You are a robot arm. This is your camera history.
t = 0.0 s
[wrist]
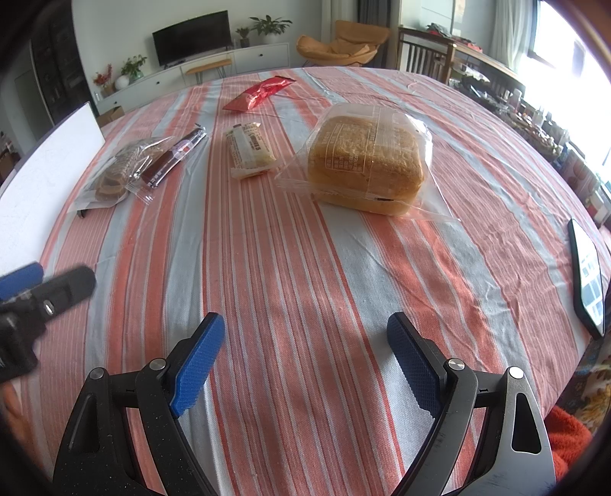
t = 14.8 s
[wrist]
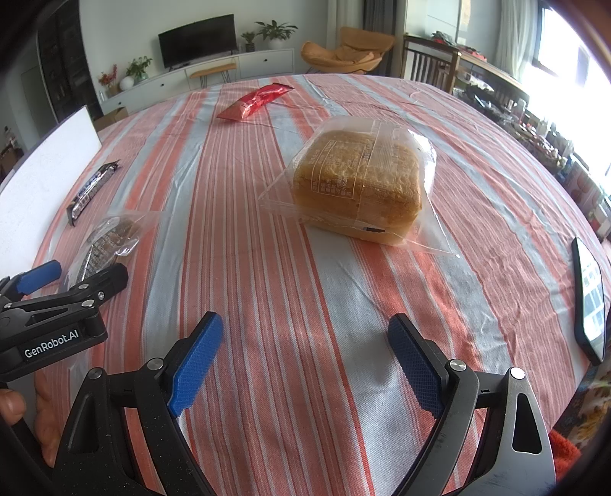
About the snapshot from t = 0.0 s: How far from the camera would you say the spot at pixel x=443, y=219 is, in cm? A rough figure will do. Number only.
16
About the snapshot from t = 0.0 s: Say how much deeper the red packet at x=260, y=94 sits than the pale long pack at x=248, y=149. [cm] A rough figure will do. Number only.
9
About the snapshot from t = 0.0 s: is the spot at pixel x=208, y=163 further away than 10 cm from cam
yes
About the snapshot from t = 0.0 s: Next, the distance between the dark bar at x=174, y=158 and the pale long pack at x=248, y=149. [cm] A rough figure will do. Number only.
8
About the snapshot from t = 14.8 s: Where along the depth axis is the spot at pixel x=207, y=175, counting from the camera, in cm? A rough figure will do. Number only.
20
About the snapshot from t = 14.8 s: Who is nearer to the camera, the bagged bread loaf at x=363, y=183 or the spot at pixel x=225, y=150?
bagged bread loaf at x=363, y=183
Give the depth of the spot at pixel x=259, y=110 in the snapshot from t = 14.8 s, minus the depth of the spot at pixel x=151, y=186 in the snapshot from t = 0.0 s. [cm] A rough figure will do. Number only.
11
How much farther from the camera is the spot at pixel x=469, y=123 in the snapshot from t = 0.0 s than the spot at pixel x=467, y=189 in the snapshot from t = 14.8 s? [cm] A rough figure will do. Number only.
10
